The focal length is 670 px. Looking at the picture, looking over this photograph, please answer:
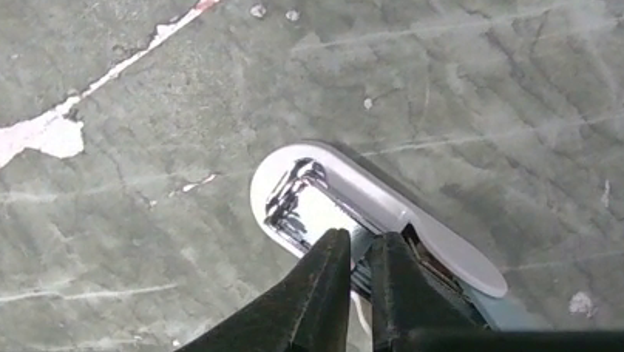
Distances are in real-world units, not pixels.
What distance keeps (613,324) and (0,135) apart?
17.2 centimetres

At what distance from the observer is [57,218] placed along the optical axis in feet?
0.635

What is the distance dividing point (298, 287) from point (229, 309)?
8.5cm

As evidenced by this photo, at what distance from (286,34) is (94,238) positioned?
7.8 cm

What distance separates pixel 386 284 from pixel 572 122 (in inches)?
3.18

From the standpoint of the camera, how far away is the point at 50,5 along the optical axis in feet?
0.596

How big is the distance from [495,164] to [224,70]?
0.240 feet

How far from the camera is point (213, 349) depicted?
8.4 cm

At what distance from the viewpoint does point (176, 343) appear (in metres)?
0.194

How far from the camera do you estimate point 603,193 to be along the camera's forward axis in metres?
0.162

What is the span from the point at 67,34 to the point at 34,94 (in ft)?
0.062

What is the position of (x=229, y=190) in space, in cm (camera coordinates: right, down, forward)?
(-2.1, 0.4, 18.2)

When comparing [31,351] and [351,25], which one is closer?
[351,25]

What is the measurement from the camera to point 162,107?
0.593ft

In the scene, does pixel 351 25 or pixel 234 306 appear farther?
pixel 234 306

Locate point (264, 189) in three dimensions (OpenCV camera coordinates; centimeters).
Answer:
(-1.1, 0.3, 17.4)

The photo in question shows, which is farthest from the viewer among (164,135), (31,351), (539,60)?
(31,351)

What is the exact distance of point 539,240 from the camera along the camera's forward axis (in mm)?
167

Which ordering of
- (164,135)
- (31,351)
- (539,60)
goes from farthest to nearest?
(31,351)
(164,135)
(539,60)

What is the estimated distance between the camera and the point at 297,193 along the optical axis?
0.170 m

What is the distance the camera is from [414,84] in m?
0.166

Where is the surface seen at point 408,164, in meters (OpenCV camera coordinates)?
(0.025, -0.003, 0.170)

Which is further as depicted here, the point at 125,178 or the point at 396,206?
the point at 125,178
